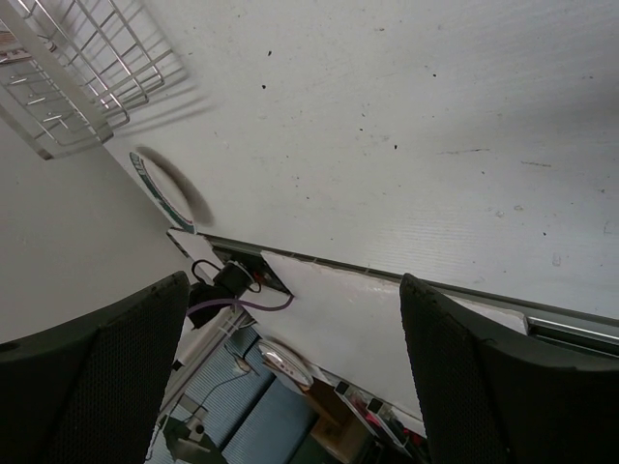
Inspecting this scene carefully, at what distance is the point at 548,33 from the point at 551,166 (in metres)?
0.08

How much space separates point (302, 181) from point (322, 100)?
11.7 cm

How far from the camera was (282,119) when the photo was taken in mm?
348

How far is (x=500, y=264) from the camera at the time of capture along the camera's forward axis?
12.25 inches

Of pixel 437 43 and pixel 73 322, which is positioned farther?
pixel 437 43

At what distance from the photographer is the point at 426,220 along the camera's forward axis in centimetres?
32.9

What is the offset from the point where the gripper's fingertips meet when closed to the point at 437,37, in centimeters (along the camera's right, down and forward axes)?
(7.8, -12.9, 6.1)

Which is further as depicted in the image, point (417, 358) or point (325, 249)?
point (325, 249)

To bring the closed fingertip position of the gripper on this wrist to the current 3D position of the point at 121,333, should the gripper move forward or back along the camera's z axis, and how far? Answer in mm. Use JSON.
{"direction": "back", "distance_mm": 55}

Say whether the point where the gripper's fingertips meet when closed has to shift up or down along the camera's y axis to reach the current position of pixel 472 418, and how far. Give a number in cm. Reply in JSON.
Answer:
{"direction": "down", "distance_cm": 2.3}

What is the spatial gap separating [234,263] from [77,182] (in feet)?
1.35

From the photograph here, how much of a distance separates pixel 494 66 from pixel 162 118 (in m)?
0.43

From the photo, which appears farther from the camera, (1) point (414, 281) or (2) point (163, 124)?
(2) point (163, 124)

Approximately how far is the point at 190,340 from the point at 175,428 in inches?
11.39

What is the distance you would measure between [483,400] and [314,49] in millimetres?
256

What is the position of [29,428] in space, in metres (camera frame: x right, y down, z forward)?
(-0.049, 0.033, 0.065)

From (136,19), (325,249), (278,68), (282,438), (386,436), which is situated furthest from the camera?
(282,438)

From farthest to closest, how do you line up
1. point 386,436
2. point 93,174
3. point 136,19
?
point 386,436 → point 93,174 → point 136,19

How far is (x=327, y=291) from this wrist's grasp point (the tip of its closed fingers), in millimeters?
435

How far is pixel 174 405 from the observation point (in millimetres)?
996

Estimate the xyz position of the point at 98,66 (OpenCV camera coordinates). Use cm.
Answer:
(-28.4, -23.1, 50.3)

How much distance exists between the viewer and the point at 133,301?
109 mm

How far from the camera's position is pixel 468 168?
262mm

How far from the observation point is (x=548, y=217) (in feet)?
0.82

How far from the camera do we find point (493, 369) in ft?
0.24

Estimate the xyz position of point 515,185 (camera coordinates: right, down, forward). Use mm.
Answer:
(136, -35, 249)

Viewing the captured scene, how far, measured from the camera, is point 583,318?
0.983ft
